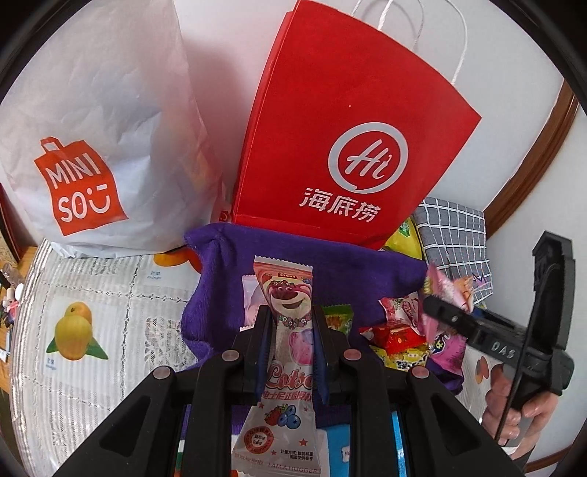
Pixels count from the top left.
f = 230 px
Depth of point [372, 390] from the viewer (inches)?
2.3
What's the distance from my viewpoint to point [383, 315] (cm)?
27.7
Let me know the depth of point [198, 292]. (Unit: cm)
19.0
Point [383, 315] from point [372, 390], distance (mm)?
245
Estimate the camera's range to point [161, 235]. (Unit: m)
0.198
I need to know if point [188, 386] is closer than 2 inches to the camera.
Nope.
